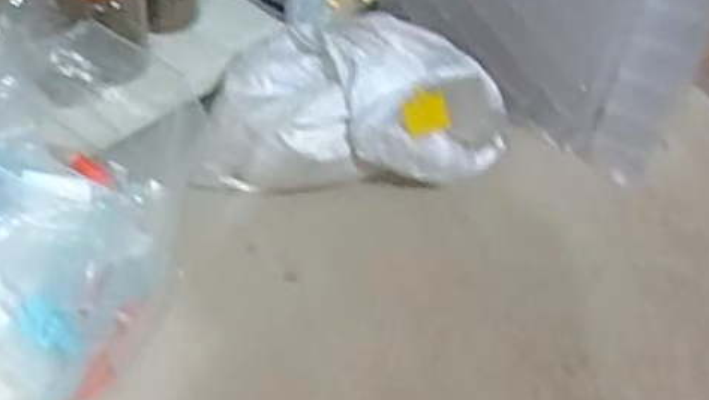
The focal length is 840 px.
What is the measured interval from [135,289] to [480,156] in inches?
33.50

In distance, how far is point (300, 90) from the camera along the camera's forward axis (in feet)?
5.388

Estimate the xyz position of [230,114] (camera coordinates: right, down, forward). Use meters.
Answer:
(-0.241, -0.166, 1.630)

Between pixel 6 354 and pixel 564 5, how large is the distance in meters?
1.220

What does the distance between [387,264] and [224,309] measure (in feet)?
1.067

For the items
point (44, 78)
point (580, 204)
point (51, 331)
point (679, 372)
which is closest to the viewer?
point (51, 331)

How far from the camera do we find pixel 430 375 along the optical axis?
1.474m

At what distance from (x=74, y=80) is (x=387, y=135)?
22.26 inches

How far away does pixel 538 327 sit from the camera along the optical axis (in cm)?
152.5

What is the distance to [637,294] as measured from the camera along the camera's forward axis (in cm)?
168.2

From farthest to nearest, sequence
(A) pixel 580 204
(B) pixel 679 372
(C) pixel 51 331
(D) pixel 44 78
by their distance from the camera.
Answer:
(A) pixel 580 204 > (B) pixel 679 372 > (D) pixel 44 78 > (C) pixel 51 331

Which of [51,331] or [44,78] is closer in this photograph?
[51,331]

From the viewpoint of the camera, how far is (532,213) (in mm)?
1677

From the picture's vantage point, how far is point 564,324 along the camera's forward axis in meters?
1.527

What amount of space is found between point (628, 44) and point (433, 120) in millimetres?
412

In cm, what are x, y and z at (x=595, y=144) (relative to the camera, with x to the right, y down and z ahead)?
(51.0, -11.7, 180.6)

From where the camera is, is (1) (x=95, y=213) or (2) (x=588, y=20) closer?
(1) (x=95, y=213)

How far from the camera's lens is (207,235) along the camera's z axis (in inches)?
62.23

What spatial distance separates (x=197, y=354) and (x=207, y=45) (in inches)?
27.81

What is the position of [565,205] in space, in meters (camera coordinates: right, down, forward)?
(0.414, 0.012, 1.672)

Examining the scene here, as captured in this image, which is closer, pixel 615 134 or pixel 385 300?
pixel 385 300

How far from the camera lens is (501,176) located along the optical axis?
1732 mm

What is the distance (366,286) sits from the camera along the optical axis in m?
1.593
